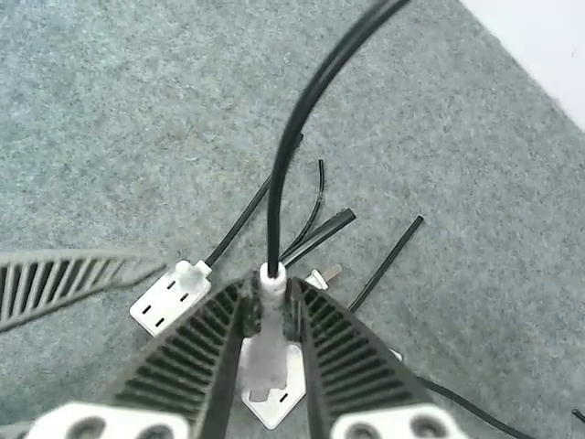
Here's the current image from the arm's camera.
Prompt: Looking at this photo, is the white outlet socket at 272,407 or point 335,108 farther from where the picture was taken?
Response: point 335,108

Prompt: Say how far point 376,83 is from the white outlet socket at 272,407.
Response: 268 millimeters

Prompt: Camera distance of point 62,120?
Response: 308 millimeters

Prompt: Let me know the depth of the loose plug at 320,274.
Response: 292 millimeters

